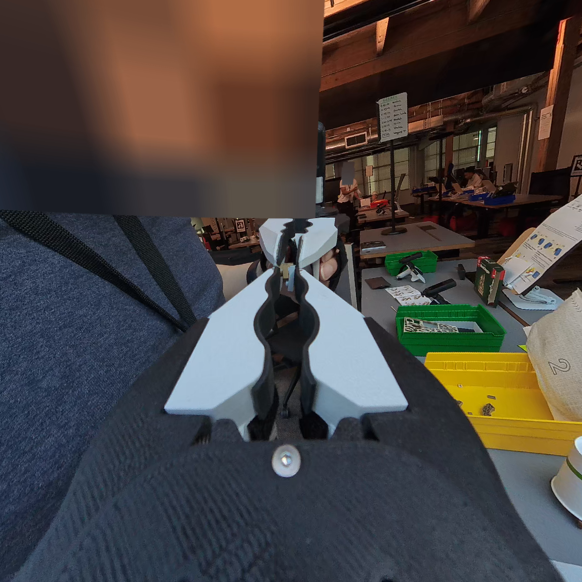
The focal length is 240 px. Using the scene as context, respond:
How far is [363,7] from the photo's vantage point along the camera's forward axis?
2.677m

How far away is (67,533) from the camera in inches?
1.73

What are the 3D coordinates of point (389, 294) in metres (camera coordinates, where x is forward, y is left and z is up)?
(1.371, -0.556, -0.018)

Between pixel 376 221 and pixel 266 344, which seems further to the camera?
pixel 376 221

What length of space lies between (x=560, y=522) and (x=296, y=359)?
108.6cm

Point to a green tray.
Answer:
[447,327]

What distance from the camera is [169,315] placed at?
20.5cm

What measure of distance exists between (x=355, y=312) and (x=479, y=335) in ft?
2.833

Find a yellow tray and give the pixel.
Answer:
(491, 409)

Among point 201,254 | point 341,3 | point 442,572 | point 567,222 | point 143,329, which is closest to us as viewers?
point 442,572

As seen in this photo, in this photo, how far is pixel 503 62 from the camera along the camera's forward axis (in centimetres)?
360.8

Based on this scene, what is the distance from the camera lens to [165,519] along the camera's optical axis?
0.140 feet

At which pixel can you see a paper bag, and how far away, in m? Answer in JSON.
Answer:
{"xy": [560, 362], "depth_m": 0.521}

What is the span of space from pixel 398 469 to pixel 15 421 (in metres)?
0.158

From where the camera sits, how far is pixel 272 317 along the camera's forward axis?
0.359 ft

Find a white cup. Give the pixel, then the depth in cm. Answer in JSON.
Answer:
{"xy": [570, 482], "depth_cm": 39.5}

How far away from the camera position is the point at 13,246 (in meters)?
0.129

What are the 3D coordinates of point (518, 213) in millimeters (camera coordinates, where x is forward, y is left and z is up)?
(3800, -3536, 1205)

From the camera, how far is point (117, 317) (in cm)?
16.5

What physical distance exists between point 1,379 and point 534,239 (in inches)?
58.22

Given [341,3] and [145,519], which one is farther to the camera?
[341,3]
